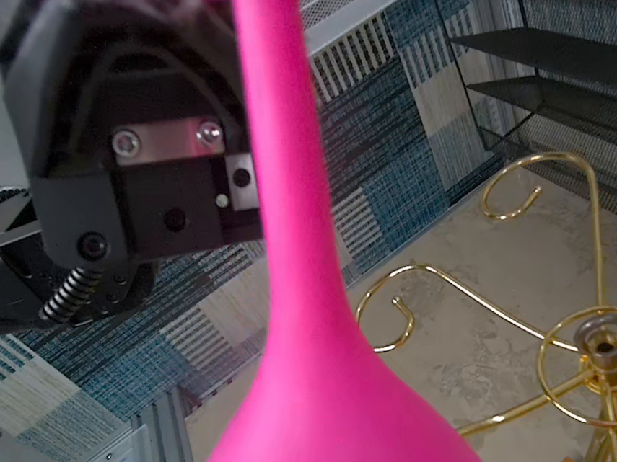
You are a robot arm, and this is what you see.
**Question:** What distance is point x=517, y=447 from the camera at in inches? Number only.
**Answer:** 19.1

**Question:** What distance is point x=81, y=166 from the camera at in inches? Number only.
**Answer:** 5.3

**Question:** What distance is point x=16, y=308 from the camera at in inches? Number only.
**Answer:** 11.1

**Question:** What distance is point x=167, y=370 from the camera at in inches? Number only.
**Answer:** 32.7

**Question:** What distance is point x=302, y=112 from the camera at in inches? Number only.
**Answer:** 2.7

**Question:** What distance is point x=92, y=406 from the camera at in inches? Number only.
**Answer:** 31.7

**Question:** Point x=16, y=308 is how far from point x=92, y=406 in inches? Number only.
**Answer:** 23.6

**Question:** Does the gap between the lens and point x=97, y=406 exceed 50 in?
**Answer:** No

